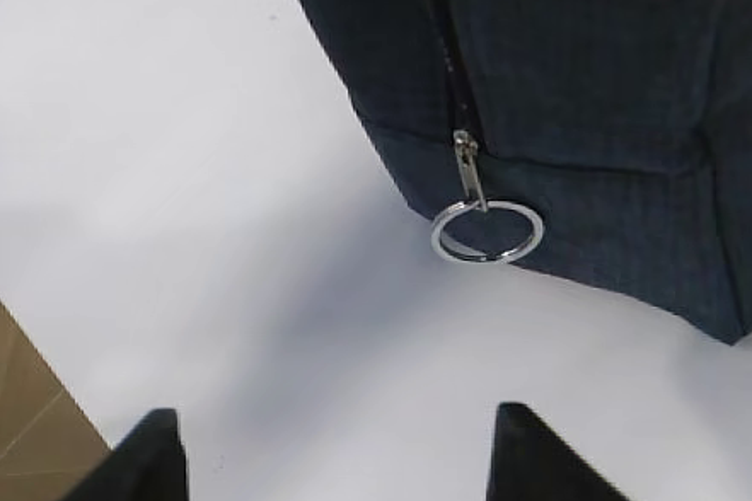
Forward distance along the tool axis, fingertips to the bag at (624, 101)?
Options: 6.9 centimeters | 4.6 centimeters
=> 6.9 centimeters
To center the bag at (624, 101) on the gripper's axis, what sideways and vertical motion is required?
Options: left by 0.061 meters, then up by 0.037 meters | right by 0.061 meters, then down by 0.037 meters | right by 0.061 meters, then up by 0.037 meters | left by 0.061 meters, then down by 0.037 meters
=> right by 0.061 meters, then up by 0.037 meters
